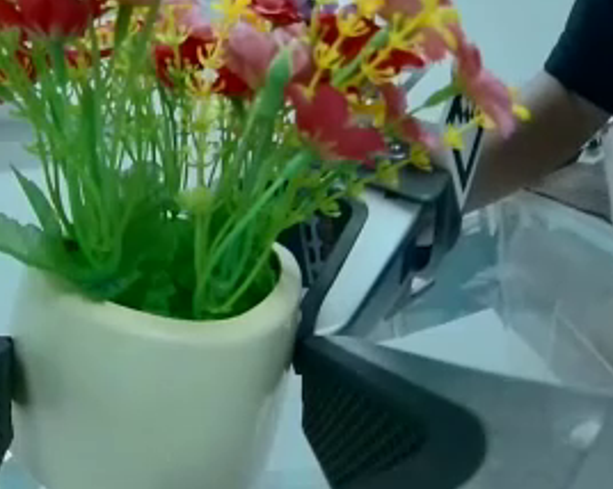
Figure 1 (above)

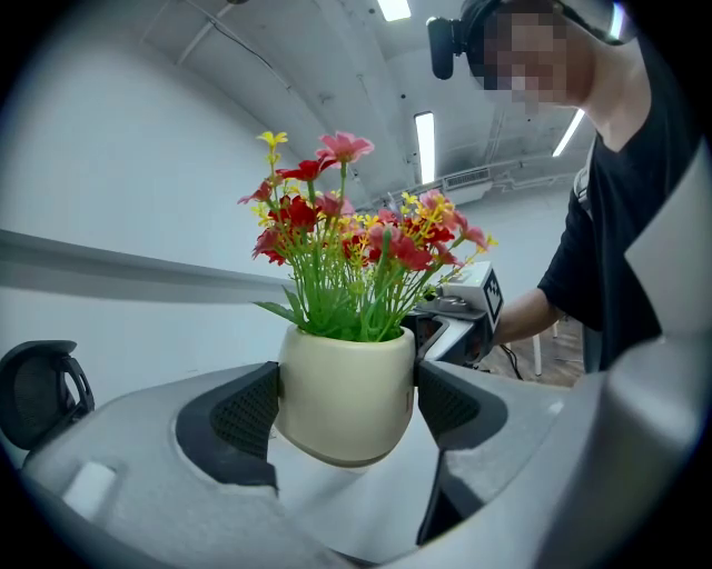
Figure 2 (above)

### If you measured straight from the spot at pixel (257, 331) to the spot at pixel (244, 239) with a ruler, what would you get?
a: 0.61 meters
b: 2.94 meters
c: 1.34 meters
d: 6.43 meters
a

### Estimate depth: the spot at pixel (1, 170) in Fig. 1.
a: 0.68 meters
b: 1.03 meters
a

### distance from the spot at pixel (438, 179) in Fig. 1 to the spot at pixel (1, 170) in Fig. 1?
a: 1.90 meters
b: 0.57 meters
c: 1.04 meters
c

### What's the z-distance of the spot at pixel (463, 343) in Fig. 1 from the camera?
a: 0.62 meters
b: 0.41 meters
a

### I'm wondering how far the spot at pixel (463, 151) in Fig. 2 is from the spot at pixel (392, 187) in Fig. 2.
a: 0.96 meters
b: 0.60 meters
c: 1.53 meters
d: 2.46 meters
c

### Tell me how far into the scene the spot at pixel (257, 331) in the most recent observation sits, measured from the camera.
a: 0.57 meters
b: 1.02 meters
b

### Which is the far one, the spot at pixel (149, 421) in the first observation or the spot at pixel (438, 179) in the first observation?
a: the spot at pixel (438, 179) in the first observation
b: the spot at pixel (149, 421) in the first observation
a

